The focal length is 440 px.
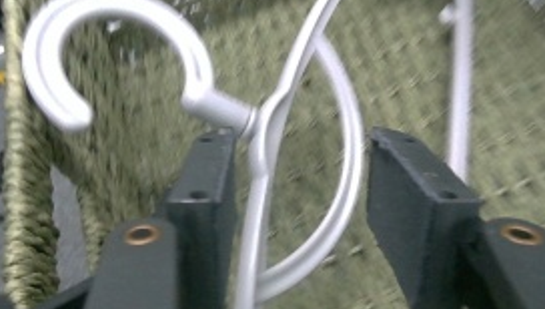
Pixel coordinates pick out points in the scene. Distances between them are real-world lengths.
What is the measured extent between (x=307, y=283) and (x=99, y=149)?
109mm

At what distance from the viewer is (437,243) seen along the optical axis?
0.076 meters

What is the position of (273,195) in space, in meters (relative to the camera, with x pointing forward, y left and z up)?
(0.223, 0.000, -0.021)

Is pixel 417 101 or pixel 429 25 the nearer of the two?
pixel 417 101

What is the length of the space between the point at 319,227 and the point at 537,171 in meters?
0.110

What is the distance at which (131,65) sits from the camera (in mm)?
270

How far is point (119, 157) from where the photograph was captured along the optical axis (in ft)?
0.677

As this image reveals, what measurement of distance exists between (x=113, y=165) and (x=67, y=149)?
0.047 m

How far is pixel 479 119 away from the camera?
0.740 feet

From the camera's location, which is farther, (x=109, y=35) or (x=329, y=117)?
(x=109, y=35)

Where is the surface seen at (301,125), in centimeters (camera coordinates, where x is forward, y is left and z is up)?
(23.8, -1.6, 1.6)

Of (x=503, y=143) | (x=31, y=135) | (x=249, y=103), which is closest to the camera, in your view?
(x=31, y=135)

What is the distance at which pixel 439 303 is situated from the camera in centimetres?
8.0

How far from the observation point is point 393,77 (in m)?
0.244

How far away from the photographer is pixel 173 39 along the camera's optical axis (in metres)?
0.159

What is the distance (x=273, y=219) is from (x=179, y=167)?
59 millimetres

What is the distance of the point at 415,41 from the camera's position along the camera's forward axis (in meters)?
0.254
